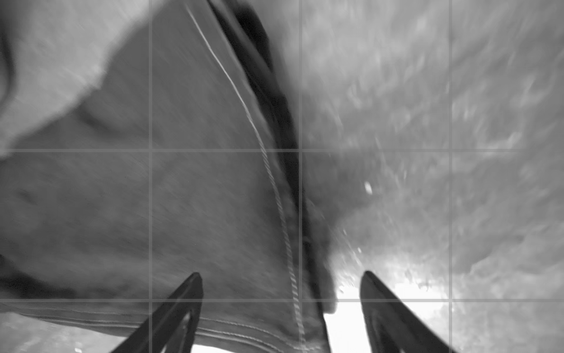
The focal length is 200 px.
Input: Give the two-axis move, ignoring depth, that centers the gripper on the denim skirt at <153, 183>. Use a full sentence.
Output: Pointing the fingers straight at the denim skirt at <153, 183> calls for a shift of 3.8 inches left and 0.3 inches up.
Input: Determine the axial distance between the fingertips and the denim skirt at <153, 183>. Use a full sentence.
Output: Along the tool axis, the denim skirt at <153, 183> sits beyond the tool tip by 3.0 inches.
